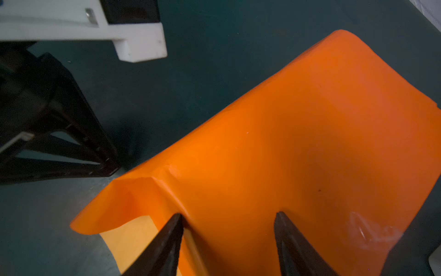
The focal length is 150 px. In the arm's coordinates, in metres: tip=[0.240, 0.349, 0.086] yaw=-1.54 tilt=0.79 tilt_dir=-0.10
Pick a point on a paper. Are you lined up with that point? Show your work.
Paper: pixel (310, 119)
Spot straight below the gripper: (221, 223)
Offset right in the image ≈ 0.073 m
Offset up in the image ≈ 0.071 m
Image right, in the arm's axes = (cos(yaw), sin(yaw)) = (cos(-1.54), sin(-1.54)) = (0.031, -1.000)
Image up, in the arm's axes = (-sin(yaw), cos(yaw)) = (1.000, 0.031)
Move = offset right · image right + offset up · image up = 0.073 · (0.031, -1.000) + 0.071 · (1.000, 0.031) = (0.073, -0.071) m
Goal = tip + move = (0.240, 0.349) + (0.073, -0.071) = (0.313, 0.278) m
Distance to move = √(0.073² + (-0.071)²) = 0.102 m
Lined up (within 0.02 m)? 0.102 ≥ 0.02, so no
